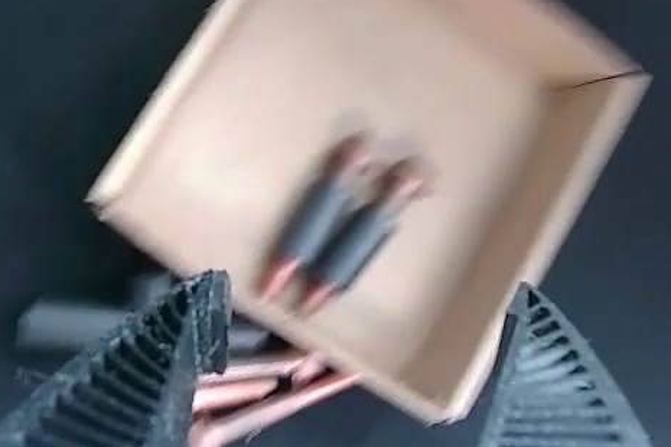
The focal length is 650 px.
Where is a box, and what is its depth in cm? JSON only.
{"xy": [368, 10], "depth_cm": 27.9}
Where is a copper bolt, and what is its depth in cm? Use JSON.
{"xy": [211, 436], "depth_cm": 24.9}
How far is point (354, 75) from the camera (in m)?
0.277
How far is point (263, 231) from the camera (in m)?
0.265
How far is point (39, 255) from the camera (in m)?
0.258
